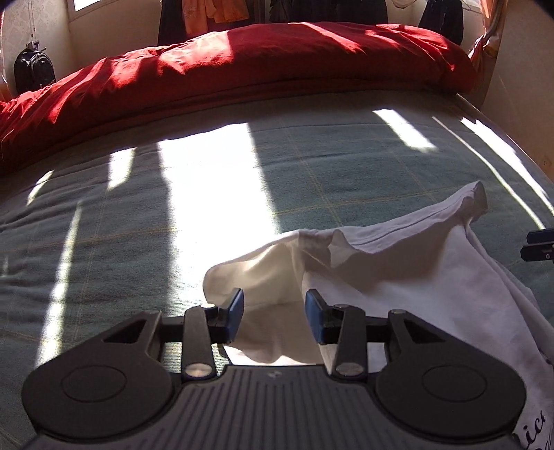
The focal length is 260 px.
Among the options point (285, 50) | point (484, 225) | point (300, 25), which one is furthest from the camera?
point (300, 25)

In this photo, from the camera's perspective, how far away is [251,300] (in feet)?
0.735

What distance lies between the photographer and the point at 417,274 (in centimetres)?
22.8

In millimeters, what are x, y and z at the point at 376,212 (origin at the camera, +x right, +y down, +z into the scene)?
(128, -27, 304)

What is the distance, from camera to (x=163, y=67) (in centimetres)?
46.7

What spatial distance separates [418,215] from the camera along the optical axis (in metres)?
0.250

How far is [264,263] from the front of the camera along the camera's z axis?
21.2cm

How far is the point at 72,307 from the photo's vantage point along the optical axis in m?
0.226

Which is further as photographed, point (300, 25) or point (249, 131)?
point (300, 25)

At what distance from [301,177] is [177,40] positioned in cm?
146.2

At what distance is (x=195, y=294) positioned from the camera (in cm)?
24.4

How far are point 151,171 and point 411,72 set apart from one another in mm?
727

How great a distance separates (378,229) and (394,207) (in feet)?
0.274

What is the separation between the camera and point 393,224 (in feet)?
0.823

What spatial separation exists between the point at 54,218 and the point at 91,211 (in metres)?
0.093

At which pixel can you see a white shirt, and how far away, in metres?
(409, 277), 0.228 metres

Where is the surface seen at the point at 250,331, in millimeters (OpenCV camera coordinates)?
(-21, 86, 216)

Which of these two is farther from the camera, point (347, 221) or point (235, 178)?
point (235, 178)
